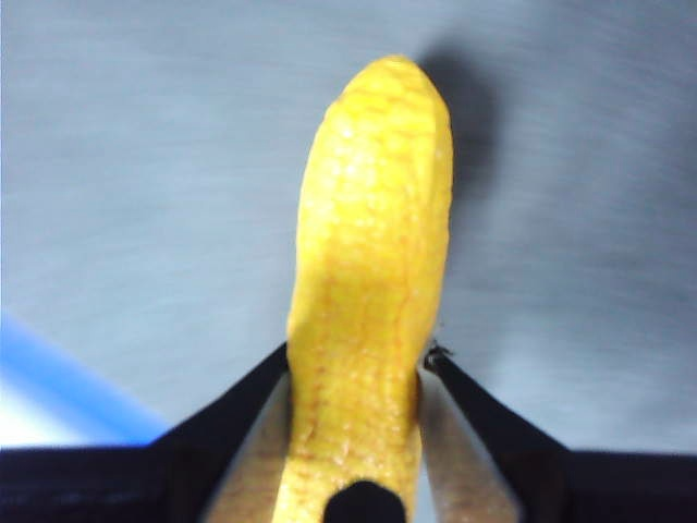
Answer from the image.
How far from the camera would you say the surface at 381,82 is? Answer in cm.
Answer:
10.8
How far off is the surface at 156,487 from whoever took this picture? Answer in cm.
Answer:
7.1
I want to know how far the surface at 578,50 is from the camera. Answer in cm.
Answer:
12.7
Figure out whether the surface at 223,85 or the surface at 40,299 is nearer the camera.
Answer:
surface at 223,85
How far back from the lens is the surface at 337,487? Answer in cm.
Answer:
11.3
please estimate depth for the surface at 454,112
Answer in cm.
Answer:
13.6
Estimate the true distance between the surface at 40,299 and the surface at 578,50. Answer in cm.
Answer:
19.1
